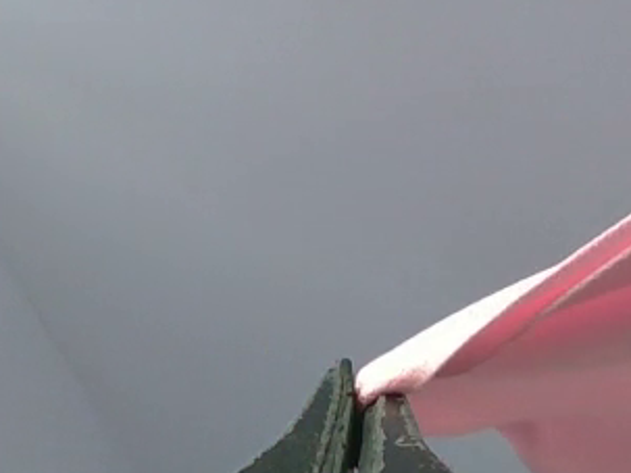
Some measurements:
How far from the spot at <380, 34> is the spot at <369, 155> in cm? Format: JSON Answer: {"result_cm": 10.9}
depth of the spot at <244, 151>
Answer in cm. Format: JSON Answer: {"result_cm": 79.0}
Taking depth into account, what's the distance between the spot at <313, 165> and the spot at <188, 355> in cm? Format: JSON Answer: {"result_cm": 24.9}
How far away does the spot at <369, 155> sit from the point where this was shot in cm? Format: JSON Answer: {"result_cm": 76.1}
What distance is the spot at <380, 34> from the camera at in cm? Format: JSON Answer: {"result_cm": 72.2}
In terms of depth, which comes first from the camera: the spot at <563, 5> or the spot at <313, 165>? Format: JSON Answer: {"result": "spot at <563, 5>"}
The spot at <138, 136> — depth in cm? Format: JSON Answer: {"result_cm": 81.6}
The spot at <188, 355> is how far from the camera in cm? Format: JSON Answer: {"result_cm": 86.8}
